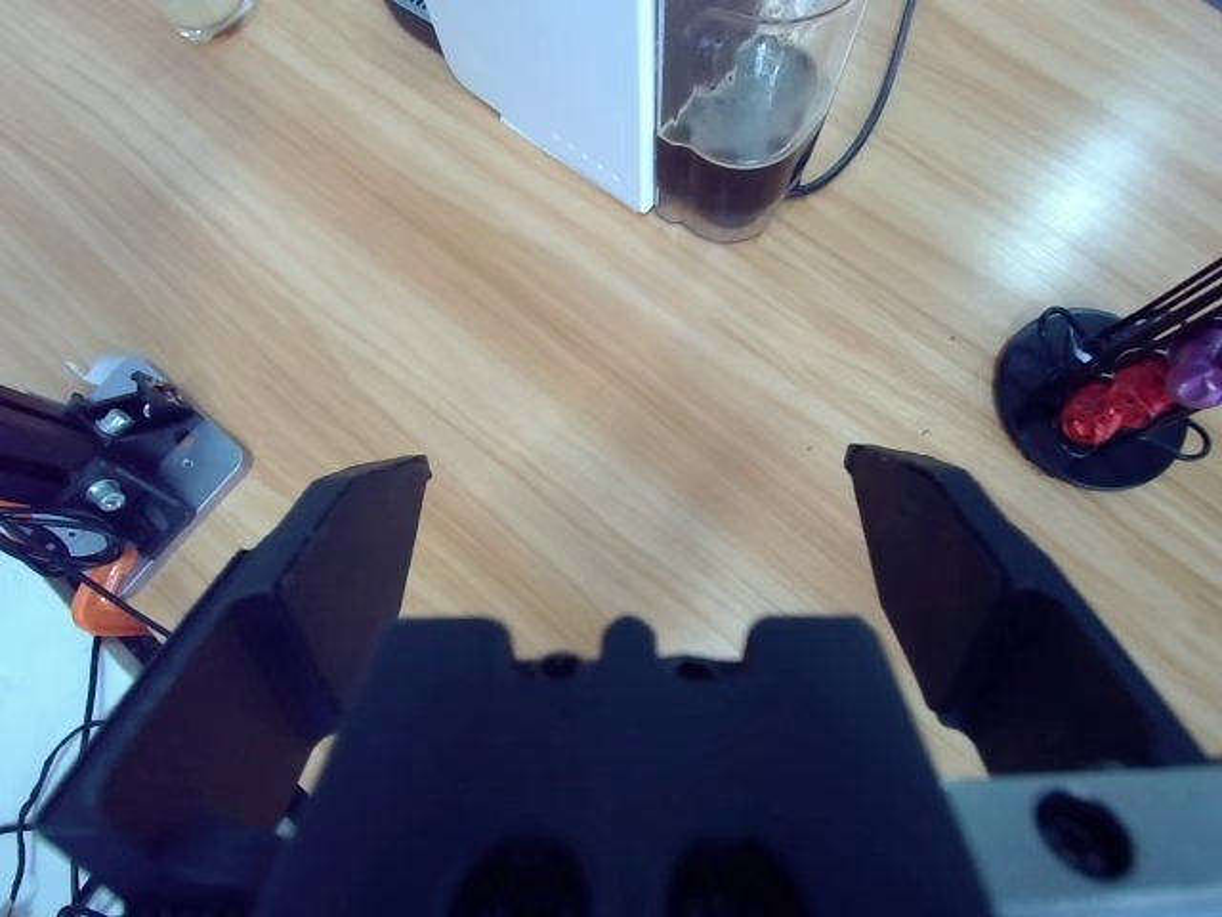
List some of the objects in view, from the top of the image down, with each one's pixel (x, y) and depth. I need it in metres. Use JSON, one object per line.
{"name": "clear glass cup", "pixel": [747, 88], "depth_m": 0.251}
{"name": "white coffee machine", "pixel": [703, 113], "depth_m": 0.272}
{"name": "black wire stand", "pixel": [1066, 350], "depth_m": 0.328}

